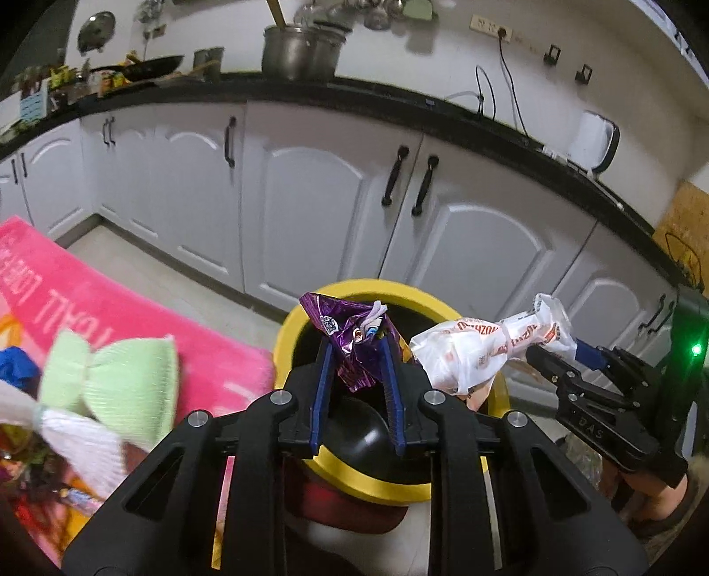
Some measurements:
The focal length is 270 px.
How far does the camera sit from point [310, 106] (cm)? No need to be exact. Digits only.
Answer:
45
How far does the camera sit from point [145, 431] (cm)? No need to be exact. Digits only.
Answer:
11
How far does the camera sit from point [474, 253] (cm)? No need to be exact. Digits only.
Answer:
52
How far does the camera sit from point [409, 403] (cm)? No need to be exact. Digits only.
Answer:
8
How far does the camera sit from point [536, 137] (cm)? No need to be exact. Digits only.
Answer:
72
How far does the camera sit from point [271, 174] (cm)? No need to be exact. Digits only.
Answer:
57
